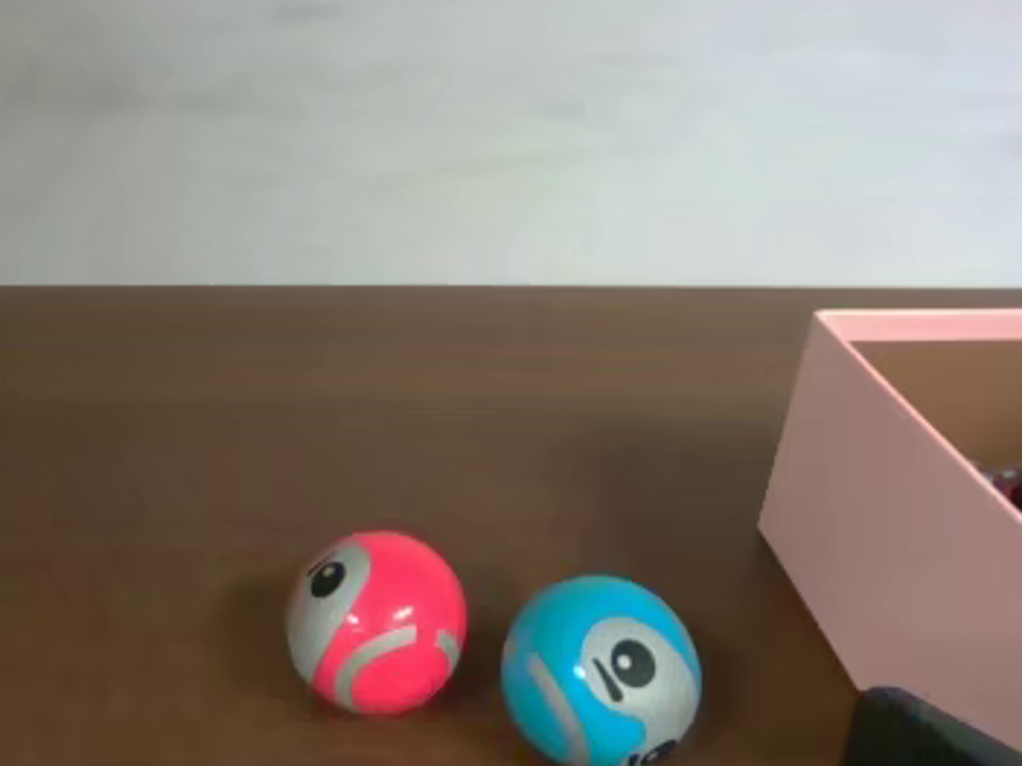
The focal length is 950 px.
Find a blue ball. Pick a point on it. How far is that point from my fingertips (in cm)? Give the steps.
Where the fingertips would meet: pixel (393, 744), depth ≈ 9.5 cm
Blue ball: pixel (604, 671), depth ≈ 26.7 cm
Ahead = object depth - fingertip depth = 26.7 - 9.5 = 17.2 cm
Right of the fingertips ≈ 5.8 cm
Down from the fingertips ≈ 4.0 cm
Distance = sqrt(ahead^2 + right^2 + down^2) = sqrt(17.2^2 + 5.8^2 + 4.0^2) = 18.6 cm
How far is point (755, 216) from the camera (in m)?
0.614
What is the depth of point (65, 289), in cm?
61.4
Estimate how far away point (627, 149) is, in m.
0.589
